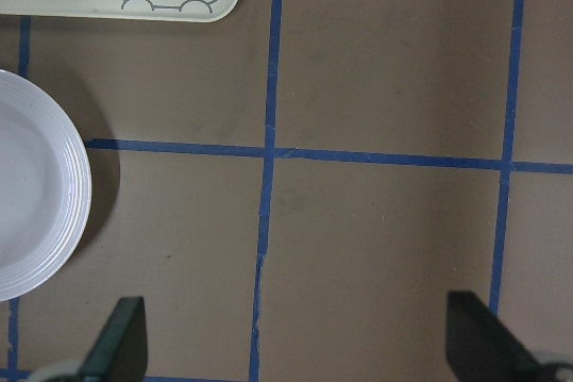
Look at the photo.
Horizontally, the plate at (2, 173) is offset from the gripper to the left.
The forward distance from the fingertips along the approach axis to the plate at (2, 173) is 12.7 in.
